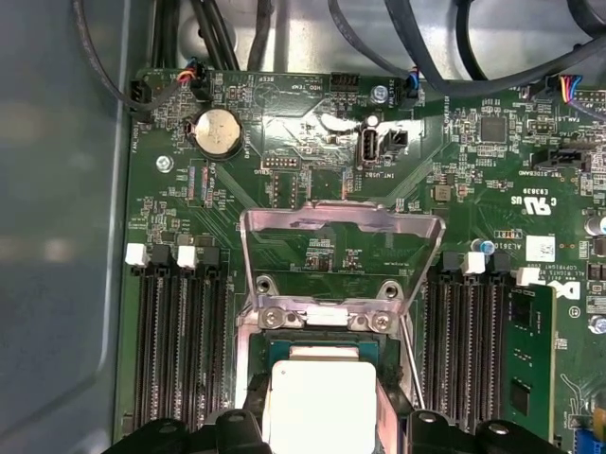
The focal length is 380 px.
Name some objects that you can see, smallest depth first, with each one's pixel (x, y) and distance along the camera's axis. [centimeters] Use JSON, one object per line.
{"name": "black cable", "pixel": [401, 12], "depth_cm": 11.7}
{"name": "black cable", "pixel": [345, 28], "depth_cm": 12.2}
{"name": "black cable", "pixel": [574, 103], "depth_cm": 15.2}
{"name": "green motherboard", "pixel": [513, 304], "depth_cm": 15.4}
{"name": "black RAM slot", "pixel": [499, 289], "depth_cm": 15.9}
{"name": "black RAM slot", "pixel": [475, 365], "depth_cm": 16.0}
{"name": "black RAM slot", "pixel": [144, 358], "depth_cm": 16.1}
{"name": "metal CPU socket bracket", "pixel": [264, 308], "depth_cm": 16.1}
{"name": "black RAM slot", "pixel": [192, 295], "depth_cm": 16.2}
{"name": "black RAM slot", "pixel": [216, 301], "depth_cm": 16.3}
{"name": "black RAM slot", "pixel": [432, 298], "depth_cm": 16.3}
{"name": "black cable", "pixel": [471, 63], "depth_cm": 17.3}
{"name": "black cable", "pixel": [215, 17], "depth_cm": 18.1}
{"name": "black cable", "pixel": [206, 32], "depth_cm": 18.1}
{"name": "black cable", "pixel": [156, 61], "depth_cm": 18.1}
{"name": "black cable", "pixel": [252, 63], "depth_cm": 18.3}
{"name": "black cable", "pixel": [169, 23], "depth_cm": 18.5}

